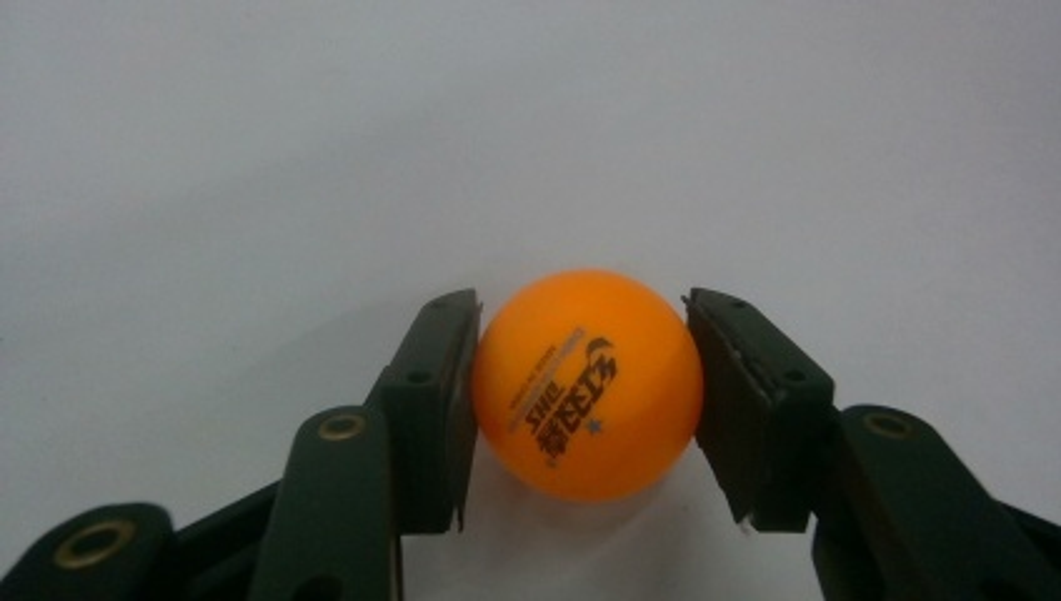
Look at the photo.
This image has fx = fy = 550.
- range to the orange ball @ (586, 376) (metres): 0.078
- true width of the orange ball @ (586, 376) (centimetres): 3.5
